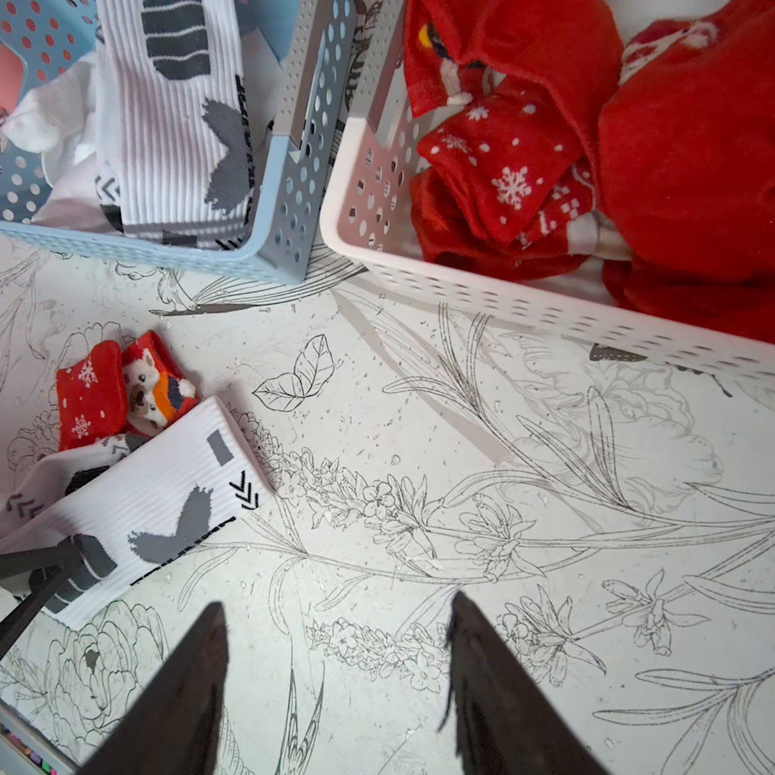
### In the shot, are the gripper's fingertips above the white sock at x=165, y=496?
no

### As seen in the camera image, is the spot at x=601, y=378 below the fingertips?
no

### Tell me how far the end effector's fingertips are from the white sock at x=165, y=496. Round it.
0.25 m

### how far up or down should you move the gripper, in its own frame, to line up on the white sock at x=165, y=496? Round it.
0.12 m down

